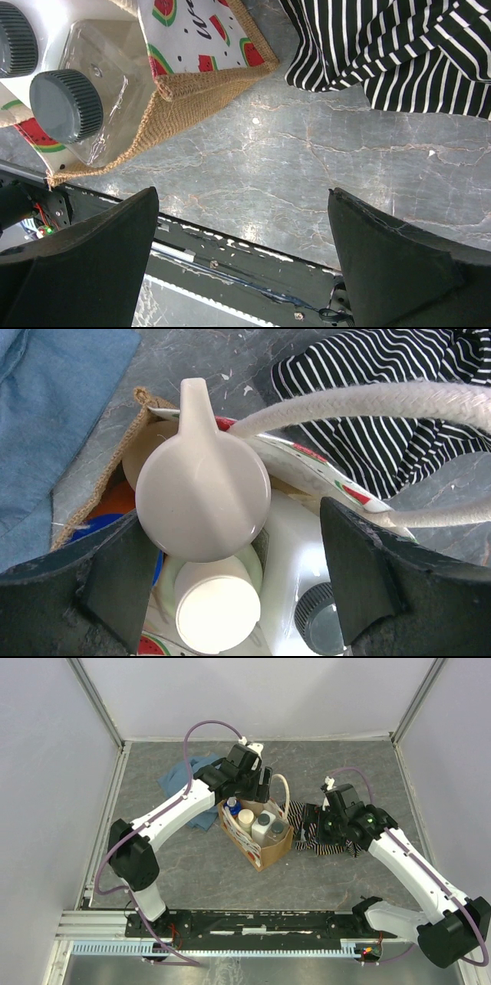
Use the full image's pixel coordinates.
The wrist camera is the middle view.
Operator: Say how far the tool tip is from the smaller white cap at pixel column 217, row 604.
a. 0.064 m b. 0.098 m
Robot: a. 0.064 m
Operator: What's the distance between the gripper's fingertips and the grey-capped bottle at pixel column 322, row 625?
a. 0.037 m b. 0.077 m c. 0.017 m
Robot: b. 0.077 m
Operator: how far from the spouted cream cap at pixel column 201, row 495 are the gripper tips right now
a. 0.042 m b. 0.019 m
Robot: a. 0.042 m
